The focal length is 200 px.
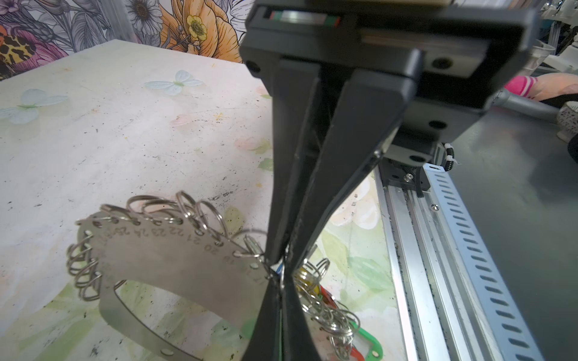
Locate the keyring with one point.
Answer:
(190, 209)

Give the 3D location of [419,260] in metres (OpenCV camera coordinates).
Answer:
(0.162, 0.095, 0.238)

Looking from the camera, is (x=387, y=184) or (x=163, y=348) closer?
(x=163, y=348)

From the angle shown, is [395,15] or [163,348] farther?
[163,348]

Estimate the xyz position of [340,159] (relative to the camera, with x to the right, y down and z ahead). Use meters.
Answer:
(0.021, -0.005, 0.071)

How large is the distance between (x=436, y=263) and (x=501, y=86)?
0.239 metres

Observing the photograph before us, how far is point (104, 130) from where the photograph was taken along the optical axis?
12.89 inches

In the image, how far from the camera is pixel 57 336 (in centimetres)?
16.1

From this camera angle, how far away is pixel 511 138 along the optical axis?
1.433ft

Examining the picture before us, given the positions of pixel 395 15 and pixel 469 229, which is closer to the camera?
pixel 395 15

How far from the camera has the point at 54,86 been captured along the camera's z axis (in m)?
0.395

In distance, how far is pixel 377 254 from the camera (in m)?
0.236

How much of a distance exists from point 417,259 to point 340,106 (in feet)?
0.815

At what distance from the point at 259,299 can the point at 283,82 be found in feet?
0.325

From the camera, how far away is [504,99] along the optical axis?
0.507 m

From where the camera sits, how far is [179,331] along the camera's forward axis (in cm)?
17.1

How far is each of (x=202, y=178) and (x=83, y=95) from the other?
1.048 feet

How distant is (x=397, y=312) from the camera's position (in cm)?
19.9
